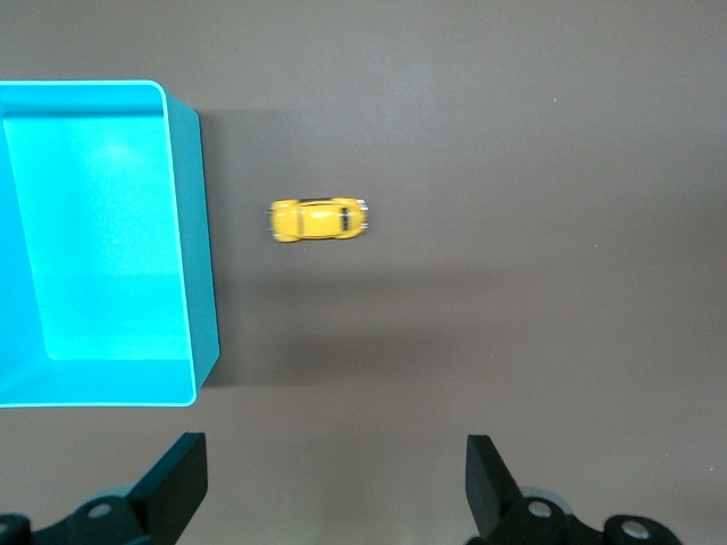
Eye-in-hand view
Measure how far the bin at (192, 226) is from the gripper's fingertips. about 36.1 centimetres
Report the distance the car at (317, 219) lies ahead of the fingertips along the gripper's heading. about 32.2 centimetres
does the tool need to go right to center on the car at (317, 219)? no
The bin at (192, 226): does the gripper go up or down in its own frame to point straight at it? up
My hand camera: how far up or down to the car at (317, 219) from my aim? 9.7 centimetres up
